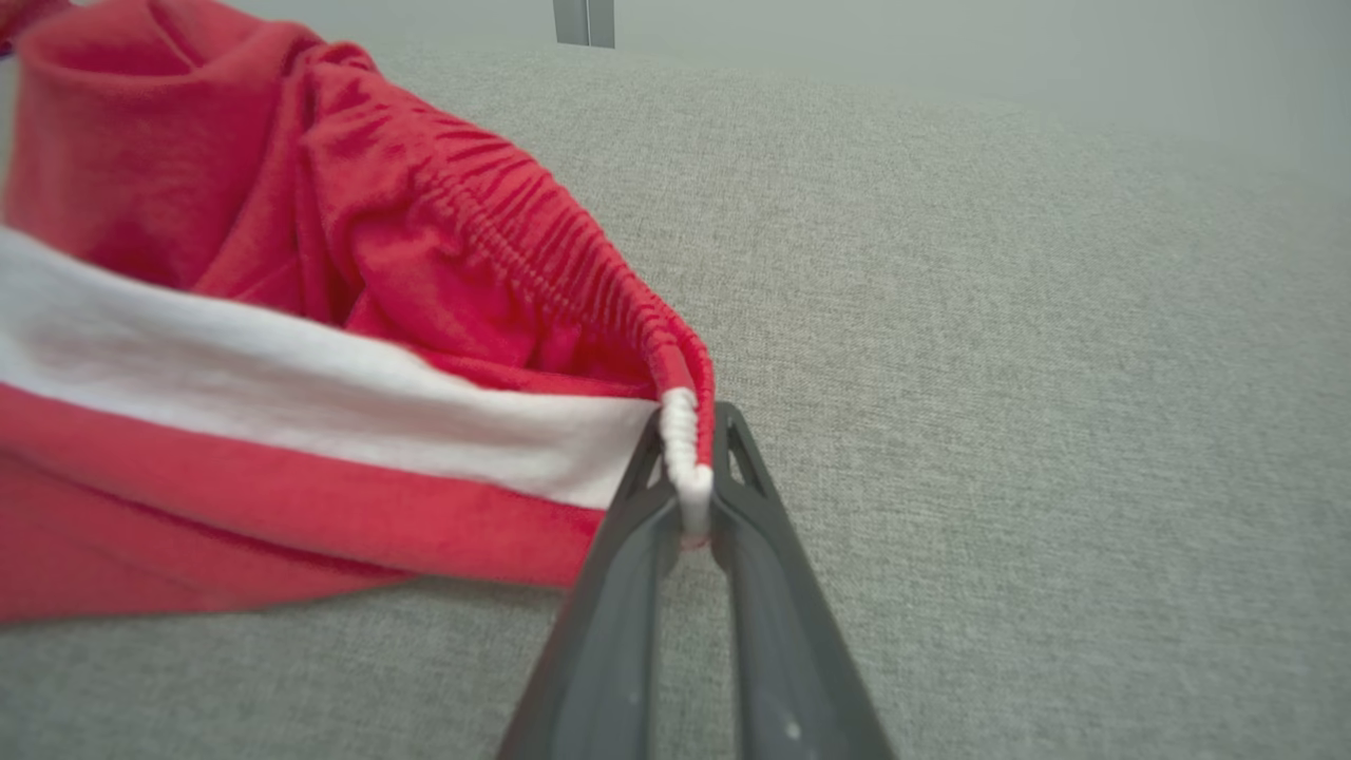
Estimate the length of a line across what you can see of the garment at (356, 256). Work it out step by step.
Real size ≈ 12.2 cm
Opposite edges: (356, 48), (356, 588)
Apparent size = 588 − 48 = 540 px
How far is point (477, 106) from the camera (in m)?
0.25
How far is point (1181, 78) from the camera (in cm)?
54.3
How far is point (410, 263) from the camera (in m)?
0.10
